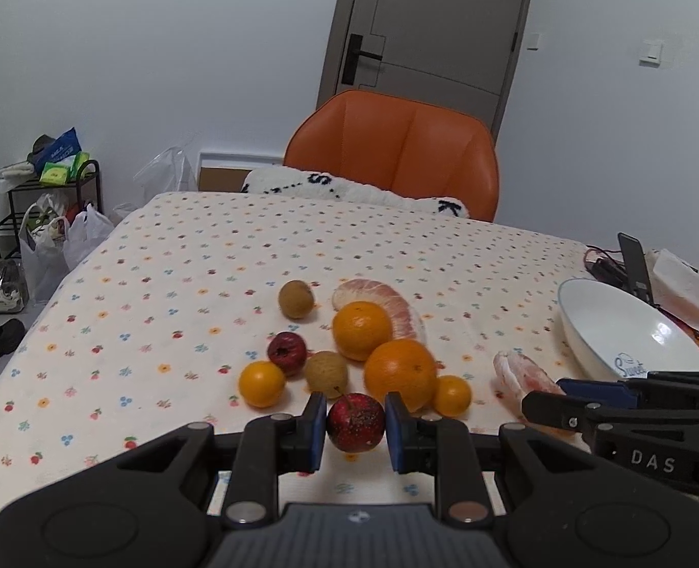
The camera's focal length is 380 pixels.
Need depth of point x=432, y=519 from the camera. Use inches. It's about 2.1 inches away.
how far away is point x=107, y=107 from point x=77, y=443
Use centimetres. About 176.9 centimetres, straight-line.
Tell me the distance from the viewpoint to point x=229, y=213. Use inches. About 16.6 inches.
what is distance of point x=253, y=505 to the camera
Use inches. About 2.4 inches from the camera.
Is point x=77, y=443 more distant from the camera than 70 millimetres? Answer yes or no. yes
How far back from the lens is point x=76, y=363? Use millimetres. I'd estimate 187 millimetres.
